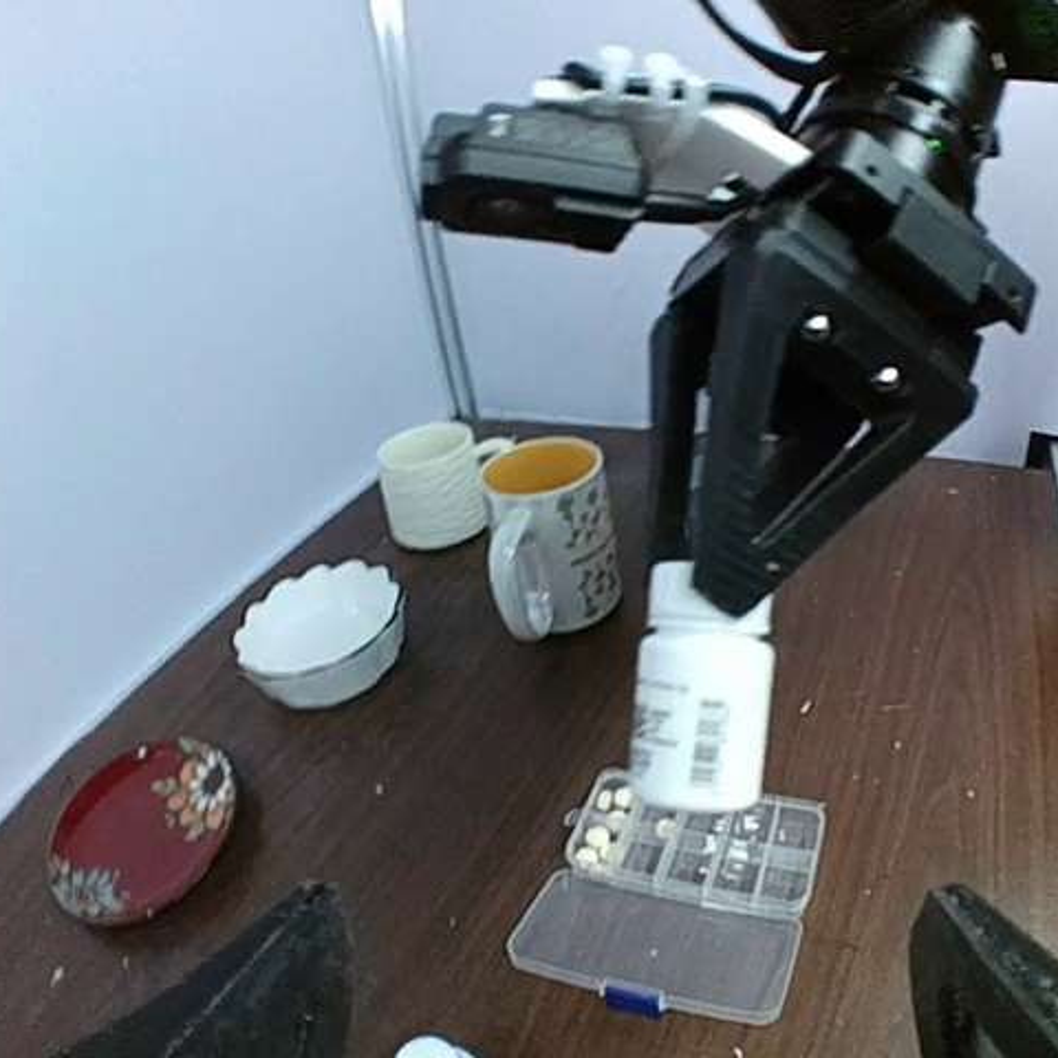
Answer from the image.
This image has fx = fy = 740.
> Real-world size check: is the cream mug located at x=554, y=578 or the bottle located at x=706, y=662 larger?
The cream mug.
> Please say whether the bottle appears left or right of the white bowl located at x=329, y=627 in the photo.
Right.
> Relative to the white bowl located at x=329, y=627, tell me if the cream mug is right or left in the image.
Right.
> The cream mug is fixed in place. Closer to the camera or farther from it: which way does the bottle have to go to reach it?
Farther.
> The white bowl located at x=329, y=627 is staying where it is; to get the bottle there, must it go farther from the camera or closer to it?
Farther.
